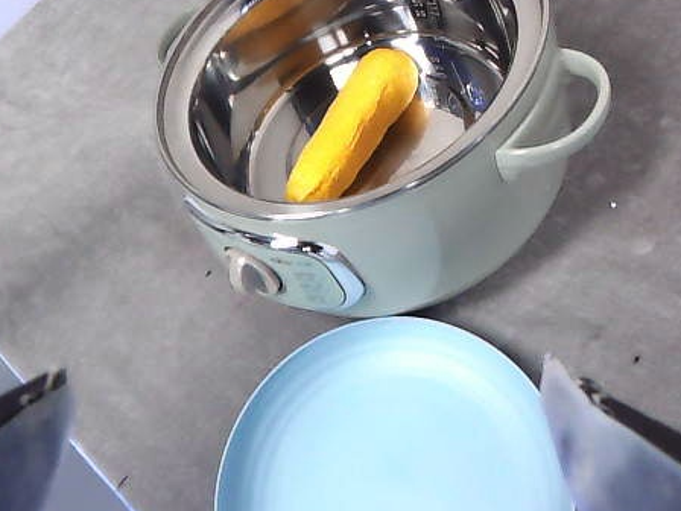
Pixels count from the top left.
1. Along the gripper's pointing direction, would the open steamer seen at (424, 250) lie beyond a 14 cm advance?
Yes
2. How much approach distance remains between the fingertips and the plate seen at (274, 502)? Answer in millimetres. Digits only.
214
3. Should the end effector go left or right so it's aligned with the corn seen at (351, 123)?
right
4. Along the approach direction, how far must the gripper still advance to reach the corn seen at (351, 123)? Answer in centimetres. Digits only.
32.0
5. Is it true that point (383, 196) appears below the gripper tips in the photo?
No
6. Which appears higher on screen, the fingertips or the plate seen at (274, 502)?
The fingertips
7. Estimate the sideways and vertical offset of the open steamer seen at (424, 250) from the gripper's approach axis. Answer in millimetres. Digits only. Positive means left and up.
-61, -61
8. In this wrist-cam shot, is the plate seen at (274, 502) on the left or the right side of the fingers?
left
